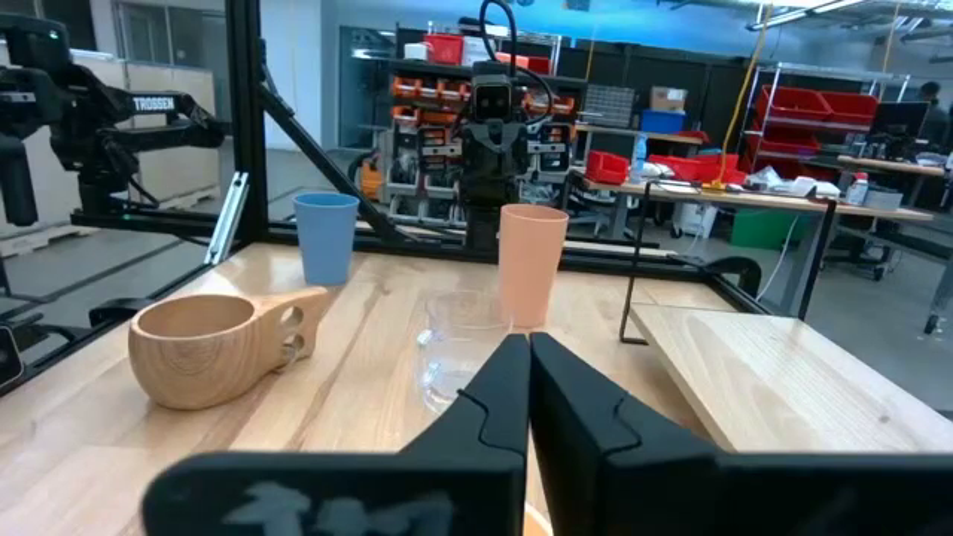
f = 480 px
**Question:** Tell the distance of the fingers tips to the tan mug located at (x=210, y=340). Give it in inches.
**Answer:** Straight-line range from the fingertips to the tan mug located at (x=210, y=340): 12.1 in.

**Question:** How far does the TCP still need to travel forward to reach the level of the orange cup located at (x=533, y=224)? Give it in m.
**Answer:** Along where the gripper points, the separation between its tips and the orange cup located at (x=533, y=224) is 0.392 m.

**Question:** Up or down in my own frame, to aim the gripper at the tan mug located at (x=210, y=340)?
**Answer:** In the end effector's frame, the vertical direction toward the tan mug located at (x=210, y=340) is down.

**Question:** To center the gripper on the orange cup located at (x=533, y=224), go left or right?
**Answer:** The lateral correction needed for the orange cup located at (x=533, y=224) is to the right.

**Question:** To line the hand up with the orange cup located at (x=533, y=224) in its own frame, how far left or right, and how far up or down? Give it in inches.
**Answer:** In the end effector's frame, pointing the fingers straight at the orange cup located at (x=533, y=224) calls for a shift of 1.8 in right and 3.0 in down.

